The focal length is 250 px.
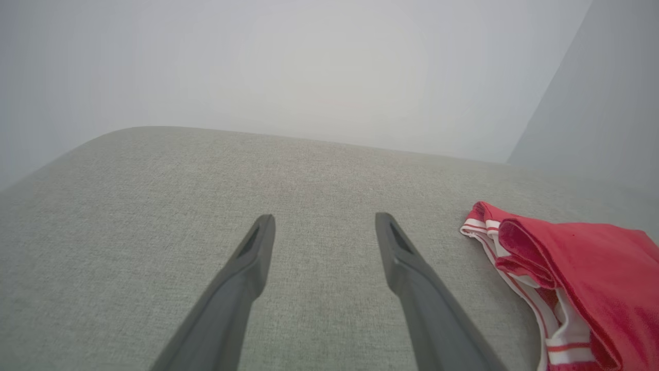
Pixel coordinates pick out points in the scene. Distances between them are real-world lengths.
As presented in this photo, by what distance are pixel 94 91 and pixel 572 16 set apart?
1.070 m

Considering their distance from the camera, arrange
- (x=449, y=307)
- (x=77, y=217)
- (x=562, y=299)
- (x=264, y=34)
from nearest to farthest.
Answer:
(x=449, y=307), (x=562, y=299), (x=77, y=217), (x=264, y=34)

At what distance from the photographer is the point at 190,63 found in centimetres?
55.0

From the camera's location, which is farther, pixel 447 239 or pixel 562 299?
pixel 447 239

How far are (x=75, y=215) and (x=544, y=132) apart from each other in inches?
34.77

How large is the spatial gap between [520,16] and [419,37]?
20.8 cm

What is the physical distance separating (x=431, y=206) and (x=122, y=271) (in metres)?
0.304

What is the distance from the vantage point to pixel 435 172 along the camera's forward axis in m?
0.371

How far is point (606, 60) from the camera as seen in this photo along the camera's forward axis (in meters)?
0.515

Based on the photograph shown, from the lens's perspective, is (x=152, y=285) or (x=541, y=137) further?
(x=541, y=137)

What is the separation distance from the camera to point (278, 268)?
0.208 meters

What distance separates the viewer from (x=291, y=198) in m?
0.284

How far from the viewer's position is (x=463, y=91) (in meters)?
0.583

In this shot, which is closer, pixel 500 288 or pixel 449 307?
pixel 449 307

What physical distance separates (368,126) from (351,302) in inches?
19.62

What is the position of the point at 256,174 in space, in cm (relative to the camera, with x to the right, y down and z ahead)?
(-9.2, 0.0, 32.0)

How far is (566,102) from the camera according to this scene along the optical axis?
57.3 cm

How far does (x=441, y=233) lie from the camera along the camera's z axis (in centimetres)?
25.9

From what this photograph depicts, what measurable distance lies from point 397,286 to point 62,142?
0.905 metres

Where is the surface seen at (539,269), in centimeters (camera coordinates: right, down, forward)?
(15.7, 7.0, 18.0)

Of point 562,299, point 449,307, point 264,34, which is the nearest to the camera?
point 449,307

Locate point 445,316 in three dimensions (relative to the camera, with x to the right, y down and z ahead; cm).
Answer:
(2.9, 3.5, 6.1)

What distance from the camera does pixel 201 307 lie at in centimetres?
6.1
